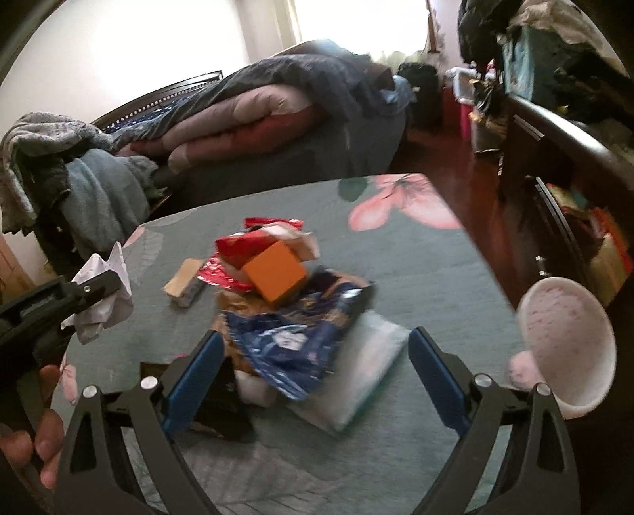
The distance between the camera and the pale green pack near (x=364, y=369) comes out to 147 millimeters.
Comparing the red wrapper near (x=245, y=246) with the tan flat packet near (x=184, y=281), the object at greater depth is the tan flat packet.
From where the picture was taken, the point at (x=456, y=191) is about 1258 millimeters away.
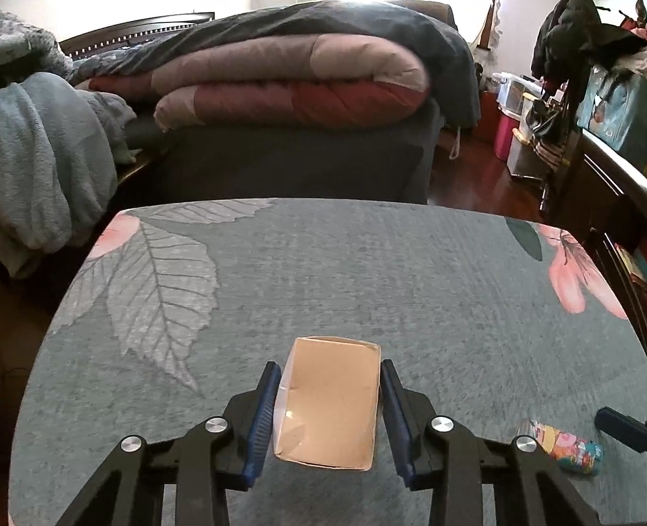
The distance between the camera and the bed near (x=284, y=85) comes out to 430 millimeters.
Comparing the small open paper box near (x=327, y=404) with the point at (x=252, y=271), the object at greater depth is the point at (x=252, y=271).
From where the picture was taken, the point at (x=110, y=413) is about 121 millimeters away.
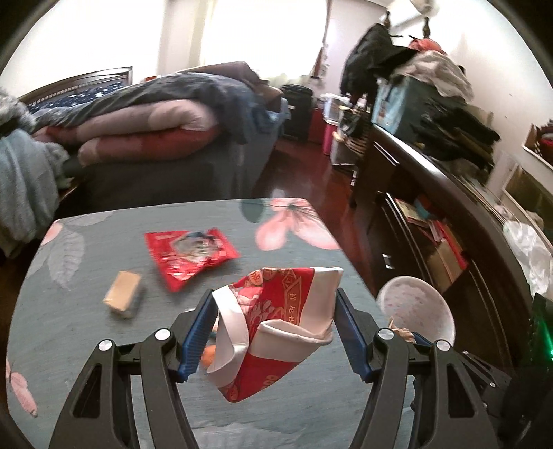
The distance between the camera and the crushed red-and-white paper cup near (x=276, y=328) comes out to 87 millimeters.
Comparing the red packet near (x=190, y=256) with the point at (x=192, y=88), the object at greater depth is the point at (x=192, y=88).
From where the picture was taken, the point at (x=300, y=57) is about 2064 millimeters away.
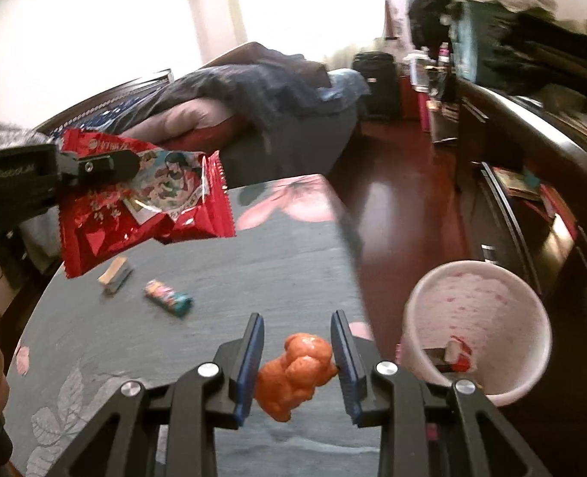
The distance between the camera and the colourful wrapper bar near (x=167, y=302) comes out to 260 millimeters.
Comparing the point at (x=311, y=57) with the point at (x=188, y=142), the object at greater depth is the point at (x=311, y=57).
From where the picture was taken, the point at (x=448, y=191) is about 1311 millimeters away.
